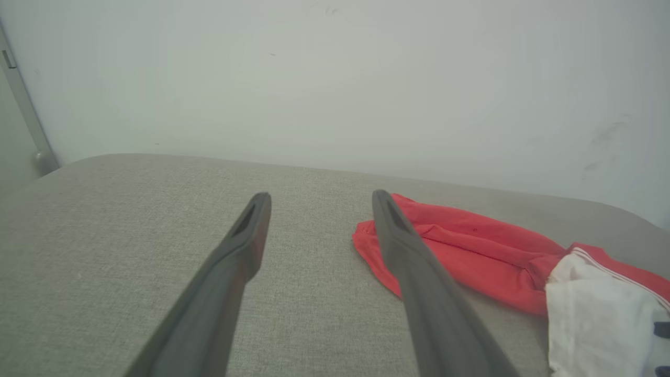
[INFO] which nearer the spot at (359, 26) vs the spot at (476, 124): The spot at (359, 26)
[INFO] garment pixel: (471, 252)
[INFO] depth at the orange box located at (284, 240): Can't see any orange box
